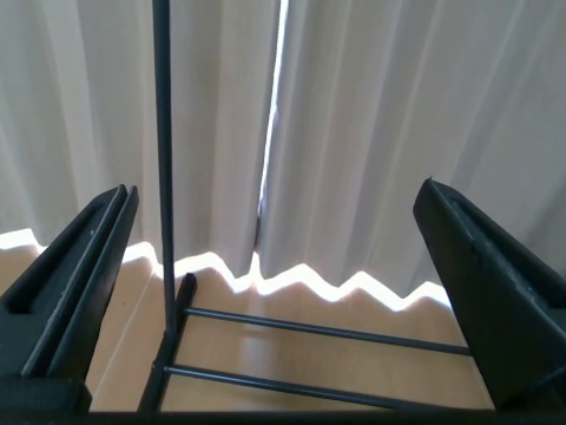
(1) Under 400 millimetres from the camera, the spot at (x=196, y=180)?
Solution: nope
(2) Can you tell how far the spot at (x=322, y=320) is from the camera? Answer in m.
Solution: 0.992
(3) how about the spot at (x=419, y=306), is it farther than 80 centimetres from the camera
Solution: yep
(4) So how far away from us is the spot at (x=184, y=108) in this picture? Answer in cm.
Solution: 83.4
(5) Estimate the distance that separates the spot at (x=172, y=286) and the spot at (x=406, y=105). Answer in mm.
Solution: 612
